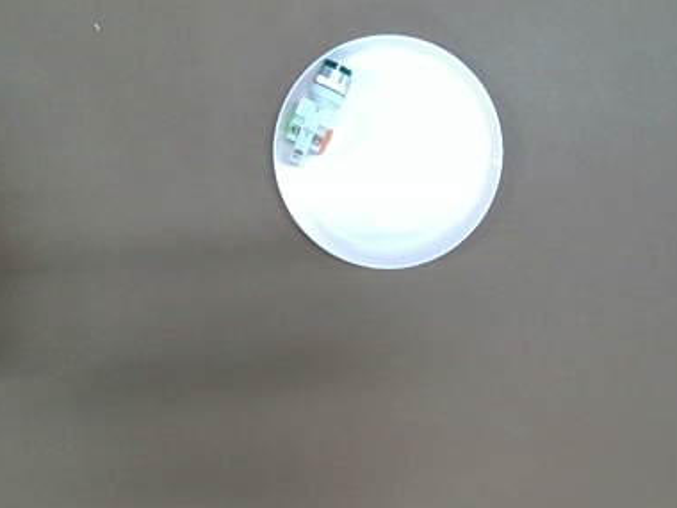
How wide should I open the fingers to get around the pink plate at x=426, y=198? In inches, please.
7.3 in
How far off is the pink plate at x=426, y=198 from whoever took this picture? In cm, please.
57.5 cm
